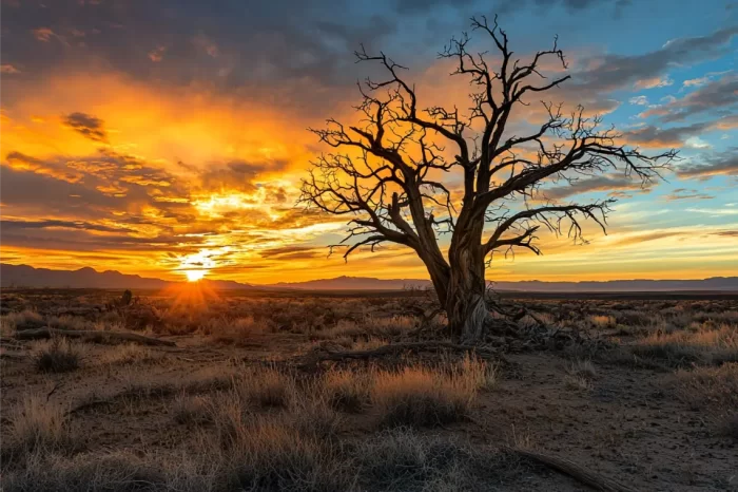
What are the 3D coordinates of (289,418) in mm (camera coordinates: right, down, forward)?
(-1094, 2369, 6621)

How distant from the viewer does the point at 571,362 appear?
458 inches

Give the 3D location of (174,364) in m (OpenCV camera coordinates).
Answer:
(-5.20, 3.17, 12.88)

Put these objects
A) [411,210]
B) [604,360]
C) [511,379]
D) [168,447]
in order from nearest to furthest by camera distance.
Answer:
[168,447]
[511,379]
[604,360]
[411,210]

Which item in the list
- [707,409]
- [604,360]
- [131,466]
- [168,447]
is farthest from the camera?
[604,360]

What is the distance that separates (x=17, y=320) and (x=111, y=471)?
2082 cm

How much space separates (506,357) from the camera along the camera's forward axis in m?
12.7

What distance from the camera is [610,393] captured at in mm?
9234

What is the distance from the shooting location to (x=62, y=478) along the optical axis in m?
4.64

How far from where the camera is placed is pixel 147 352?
14062 millimetres

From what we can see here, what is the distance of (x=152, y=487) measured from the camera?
4.81 metres

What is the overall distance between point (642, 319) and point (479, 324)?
1570 centimetres

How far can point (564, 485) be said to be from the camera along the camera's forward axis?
5.08m

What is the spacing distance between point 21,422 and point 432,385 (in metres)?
5.63

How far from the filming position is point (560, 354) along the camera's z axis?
1331 centimetres

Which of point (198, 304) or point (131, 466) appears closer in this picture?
point (131, 466)

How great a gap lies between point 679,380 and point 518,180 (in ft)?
20.6

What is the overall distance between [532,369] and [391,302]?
32.7 m

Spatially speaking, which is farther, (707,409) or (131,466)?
(707,409)

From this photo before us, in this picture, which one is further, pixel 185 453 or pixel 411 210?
pixel 411 210

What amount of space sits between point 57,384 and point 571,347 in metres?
12.7

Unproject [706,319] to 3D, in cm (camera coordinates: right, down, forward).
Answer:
(1732, 376, 2470)

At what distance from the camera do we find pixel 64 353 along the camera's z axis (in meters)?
11.9
